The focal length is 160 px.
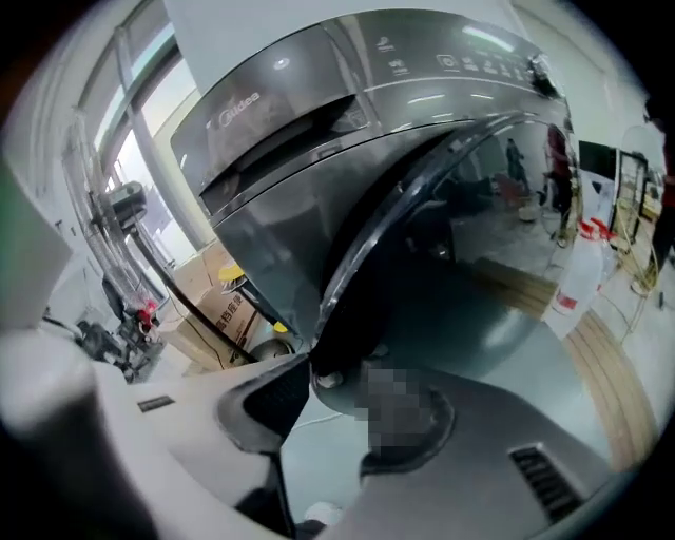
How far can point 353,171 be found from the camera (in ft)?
0.37

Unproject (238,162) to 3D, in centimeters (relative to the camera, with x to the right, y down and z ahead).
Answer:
(-8.8, -10.1, 11.2)

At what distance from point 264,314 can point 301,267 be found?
95.9 centimetres

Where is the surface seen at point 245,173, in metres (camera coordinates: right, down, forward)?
(-0.082, -0.091, 0.117)

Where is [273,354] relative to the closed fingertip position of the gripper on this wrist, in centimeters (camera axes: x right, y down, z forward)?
(-36.4, 41.4, 73.6)

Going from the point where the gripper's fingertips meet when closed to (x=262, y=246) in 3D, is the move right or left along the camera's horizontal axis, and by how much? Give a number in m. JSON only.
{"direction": "left", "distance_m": 0.072}

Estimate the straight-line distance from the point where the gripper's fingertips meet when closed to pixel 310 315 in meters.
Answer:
0.12

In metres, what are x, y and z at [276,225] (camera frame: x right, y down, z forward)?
(-0.058, -0.048, 0.143)

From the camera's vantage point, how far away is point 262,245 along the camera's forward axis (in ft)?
0.52

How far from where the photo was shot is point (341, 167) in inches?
4.39

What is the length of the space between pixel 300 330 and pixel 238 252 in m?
0.15

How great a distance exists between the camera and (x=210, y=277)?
2.908 ft

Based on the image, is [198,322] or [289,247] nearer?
[289,247]

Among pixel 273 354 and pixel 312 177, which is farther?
pixel 273 354

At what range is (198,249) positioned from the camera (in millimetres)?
1248

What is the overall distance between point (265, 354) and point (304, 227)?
982 mm

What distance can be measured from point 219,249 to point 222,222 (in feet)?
3.66

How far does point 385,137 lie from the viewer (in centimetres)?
9.5

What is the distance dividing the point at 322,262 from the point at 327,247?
0.02m

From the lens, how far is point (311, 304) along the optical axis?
20.5 centimetres

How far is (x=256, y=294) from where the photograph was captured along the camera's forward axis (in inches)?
30.44

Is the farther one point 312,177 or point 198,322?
point 198,322

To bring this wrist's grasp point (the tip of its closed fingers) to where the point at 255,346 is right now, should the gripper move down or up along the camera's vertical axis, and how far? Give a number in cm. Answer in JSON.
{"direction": "down", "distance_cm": 42.6}

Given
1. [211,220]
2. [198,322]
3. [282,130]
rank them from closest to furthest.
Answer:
[282,130], [211,220], [198,322]

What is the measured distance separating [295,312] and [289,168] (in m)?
0.18

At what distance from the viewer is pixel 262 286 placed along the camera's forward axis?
7.63 inches

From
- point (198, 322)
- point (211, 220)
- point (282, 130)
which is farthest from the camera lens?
point (198, 322)
